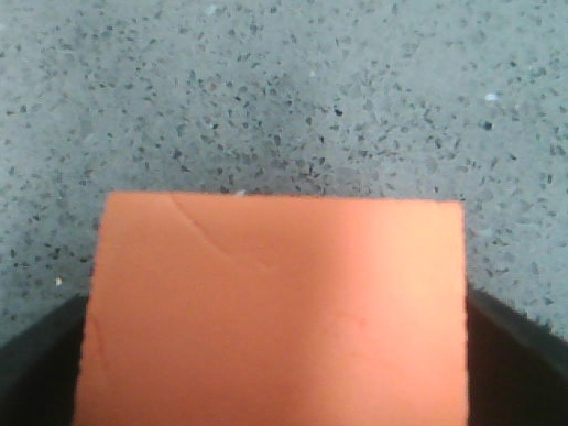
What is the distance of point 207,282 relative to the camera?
0.09 meters

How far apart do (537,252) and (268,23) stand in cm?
10.2

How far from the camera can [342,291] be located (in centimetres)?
8.6

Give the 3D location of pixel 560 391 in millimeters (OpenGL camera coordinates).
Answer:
(38, -25, -76)

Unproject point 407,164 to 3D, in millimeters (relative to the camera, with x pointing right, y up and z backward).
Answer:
(35, 14, -152)

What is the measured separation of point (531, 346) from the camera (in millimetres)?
83

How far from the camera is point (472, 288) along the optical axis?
0.342ft

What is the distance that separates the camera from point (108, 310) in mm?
88

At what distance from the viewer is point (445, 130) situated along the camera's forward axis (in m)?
0.15

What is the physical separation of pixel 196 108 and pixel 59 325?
8.8cm

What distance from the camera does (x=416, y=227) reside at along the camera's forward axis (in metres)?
0.09

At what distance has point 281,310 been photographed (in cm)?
8.6

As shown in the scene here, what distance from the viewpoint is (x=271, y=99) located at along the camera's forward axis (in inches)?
6.30

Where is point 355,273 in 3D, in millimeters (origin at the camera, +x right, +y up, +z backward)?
(11, -10, -87)

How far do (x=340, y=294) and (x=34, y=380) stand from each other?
47 mm

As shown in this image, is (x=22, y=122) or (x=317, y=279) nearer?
(x=317, y=279)

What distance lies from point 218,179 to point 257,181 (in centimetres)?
1.1

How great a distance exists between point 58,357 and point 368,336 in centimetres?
4.8

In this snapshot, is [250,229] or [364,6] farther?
[364,6]

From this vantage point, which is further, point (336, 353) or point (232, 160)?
point (232, 160)
